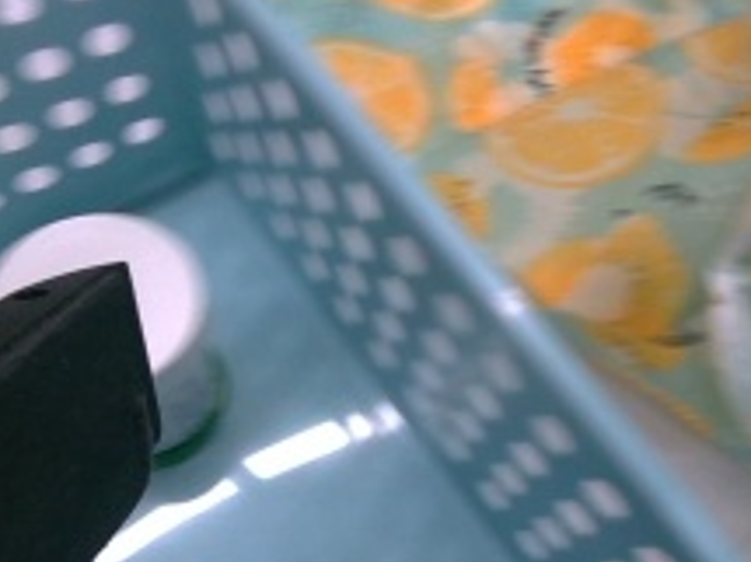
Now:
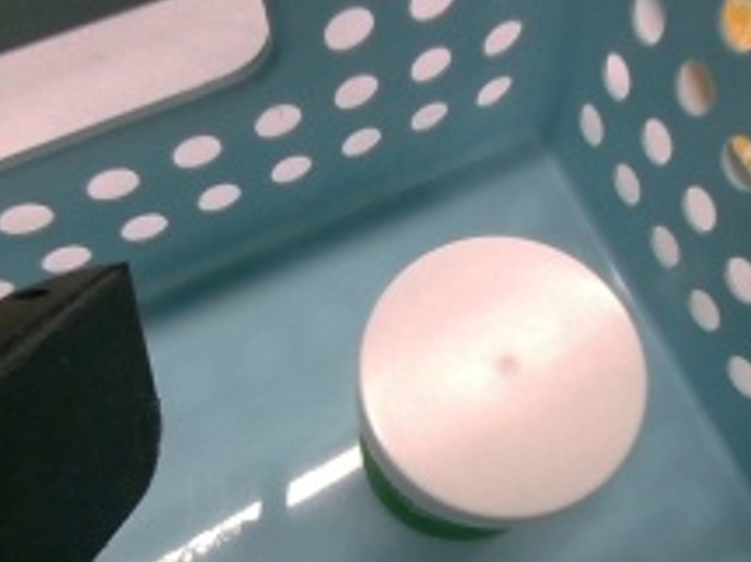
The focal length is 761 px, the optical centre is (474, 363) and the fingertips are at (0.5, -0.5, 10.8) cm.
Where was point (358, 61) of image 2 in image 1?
out of view
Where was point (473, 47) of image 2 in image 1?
[100, 97]
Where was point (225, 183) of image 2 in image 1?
out of view
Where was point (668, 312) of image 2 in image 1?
[316, 280]
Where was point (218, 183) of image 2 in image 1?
out of view
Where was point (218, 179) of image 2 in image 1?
out of view
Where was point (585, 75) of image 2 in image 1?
[203, 110]
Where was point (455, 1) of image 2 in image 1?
[65, 65]
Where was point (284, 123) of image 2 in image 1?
out of view
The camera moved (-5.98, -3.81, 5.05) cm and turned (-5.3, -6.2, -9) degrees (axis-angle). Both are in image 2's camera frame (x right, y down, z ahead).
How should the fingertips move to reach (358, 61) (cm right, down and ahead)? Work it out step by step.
Same point in image 1: out of view, so can't triangulate
Estimated depth ≈ 12.8 cm
Right of the camera = (x - centre x) × depth / focal length = (358 - 474) × 12.8 / 761 = -2.0 cm
Down from the camera = (y - centre y) × depth / focal length = (61 - 363) × 12.8 / 761 = -5.1 cm
Offset = (right, down, depth) - fingertips = (-2.0, -5.1, 12.8) - (0.5, -0.5, 10.8) = (-2.5, -4.6, 2.0) cm
Would closing now pinch that exact spot? no
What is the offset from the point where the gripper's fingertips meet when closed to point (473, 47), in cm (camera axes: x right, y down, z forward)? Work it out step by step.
Same point in image 1: (100, 97)
Lens distortion: small
Without the rotation = (100, 97) rotated by (5.3, 6.2, 9) degrees = (235, -21)
Shift in x = 235 - 473 = -238 px
Pixels from centre = 235 - 474 = -239 px
Depth = (focal length × move right - pixels from centre × move ahead) / shift = (761 × (-5.98) - (-239) × 5.05) / (-238) = (-4550.78 - (-1206.95)) / (-238) = -3343.83 / (-238) = 14.0 cm
Right of the camera = (x - centre x) × depth / focal length = (473 - 474) × 14.0 / 761 = 0.0 cm
Down from the camera = (y - centre y) × depth / focal length = (47 - 363) × 14.0 / 761 = -5.8 cm
Offset = (right, down, depth) - fingertips = (0.0, -5.8, 14.0) - (0.5, -0.5, 10.8) = (-0.5, -5.3, 3.2) cm
Would closing now pinch that exact spot? no
